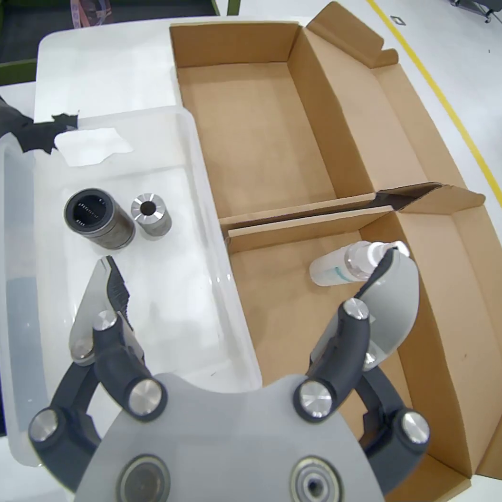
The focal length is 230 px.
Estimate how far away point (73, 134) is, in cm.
23.4
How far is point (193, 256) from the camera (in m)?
0.30
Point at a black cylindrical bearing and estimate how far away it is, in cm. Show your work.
Pixel: (93, 213)
Endpoints: (89, 239), (112, 198)
Apparent size = sqrt((112 - 89)**2 + (239 - 198)**2) = 47 px
Physical size ~ 4.9 cm
Distance = focal length * physical size / apparent size = 230 * 4.9 / 47 = 24.0 cm
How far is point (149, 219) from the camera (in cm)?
25.5
